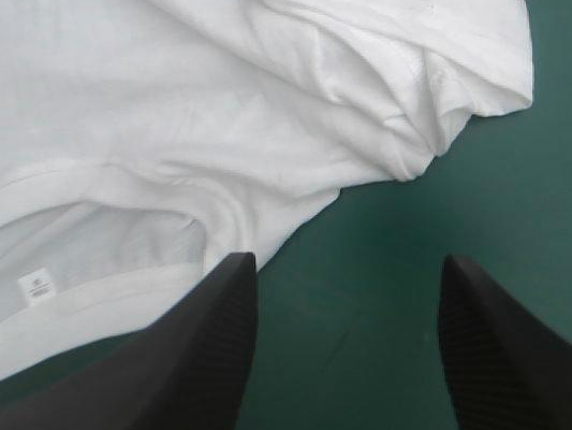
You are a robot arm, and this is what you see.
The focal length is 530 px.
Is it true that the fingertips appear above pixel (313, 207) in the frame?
no

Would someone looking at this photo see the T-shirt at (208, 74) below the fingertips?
no

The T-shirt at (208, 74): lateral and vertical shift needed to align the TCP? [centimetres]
6.8 left, then 1.6 up

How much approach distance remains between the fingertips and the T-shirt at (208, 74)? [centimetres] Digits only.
15.8

